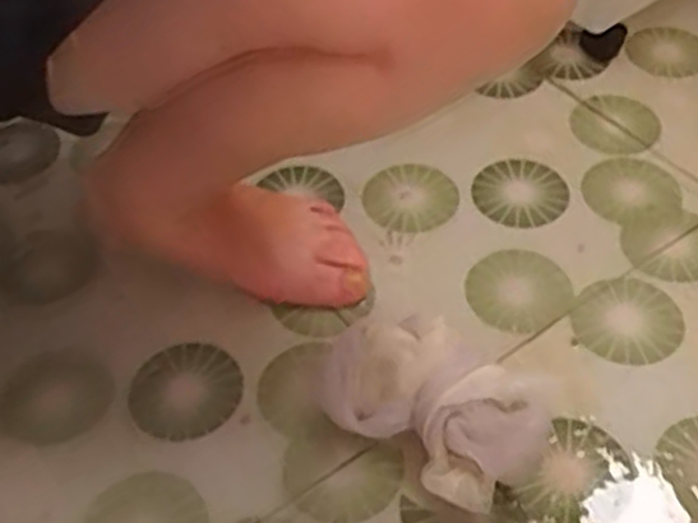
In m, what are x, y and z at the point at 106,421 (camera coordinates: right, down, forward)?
(-0.157, 0.104, 0.586)

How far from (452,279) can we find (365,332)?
0.100 meters

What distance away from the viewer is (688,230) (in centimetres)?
66.9

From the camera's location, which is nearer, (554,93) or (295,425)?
(295,425)

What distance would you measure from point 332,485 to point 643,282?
267 millimetres

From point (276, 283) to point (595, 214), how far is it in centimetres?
25.1

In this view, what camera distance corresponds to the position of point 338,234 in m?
0.660

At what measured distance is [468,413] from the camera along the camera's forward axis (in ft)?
1.735

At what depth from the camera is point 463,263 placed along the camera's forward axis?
664 mm

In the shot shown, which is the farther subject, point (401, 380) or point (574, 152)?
point (574, 152)

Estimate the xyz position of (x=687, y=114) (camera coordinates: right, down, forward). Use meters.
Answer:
(0.289, -0.126, 0.760)

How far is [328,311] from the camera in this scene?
636 millimetres

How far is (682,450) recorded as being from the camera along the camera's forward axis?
1.807 feet

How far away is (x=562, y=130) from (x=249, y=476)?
39.1cm

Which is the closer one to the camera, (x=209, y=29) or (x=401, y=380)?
(x=209, y=29)

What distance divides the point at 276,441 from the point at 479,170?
0.285 m

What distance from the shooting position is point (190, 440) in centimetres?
57.6

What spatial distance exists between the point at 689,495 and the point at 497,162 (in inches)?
11.98

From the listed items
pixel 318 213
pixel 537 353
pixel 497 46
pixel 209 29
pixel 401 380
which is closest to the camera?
pixel 497 46

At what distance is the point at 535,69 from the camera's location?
807 millimetres

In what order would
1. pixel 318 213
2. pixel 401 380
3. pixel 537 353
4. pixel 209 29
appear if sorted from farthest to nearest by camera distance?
pixel 318 213, pixel 537 353, pixel 401 380, pixel 209 29

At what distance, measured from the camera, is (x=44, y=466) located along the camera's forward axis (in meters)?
0.565

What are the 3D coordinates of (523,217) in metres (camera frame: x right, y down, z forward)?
(0.135, -0.034, 0.688)
